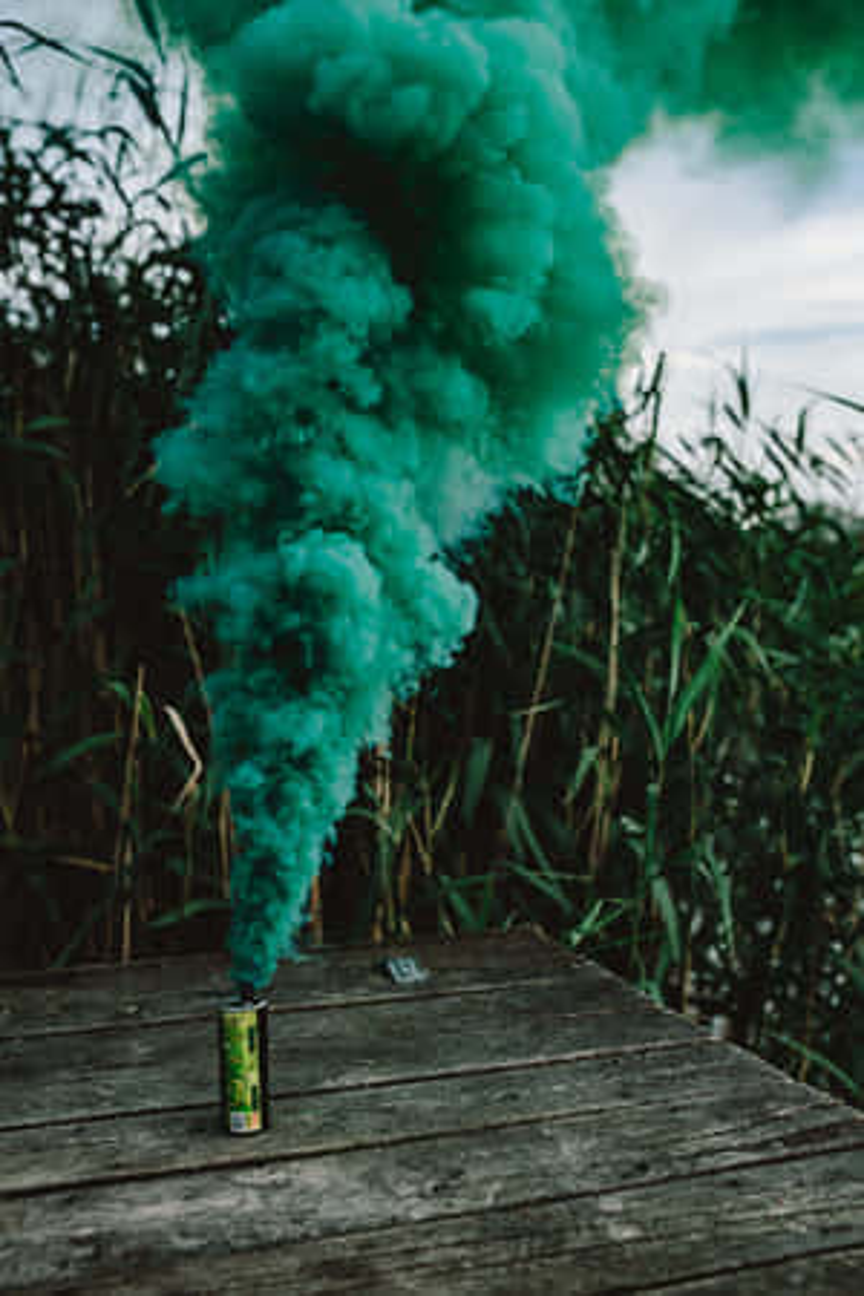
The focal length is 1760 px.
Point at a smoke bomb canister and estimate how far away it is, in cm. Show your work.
Location: (243, 1067)
Endpoints: (243, 1000), (246, 1133)
Size in the image = √((246 − 243)² + (1133 − 1000)²) = 133 px
Real size ≈ 13.0 cm
Distance from the camera = focal length × real size / size in the image = 1760 × 13.0 / 133 = 172.0 cm
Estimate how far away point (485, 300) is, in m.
1.586
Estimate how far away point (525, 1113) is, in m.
1.773
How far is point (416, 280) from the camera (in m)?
1.647
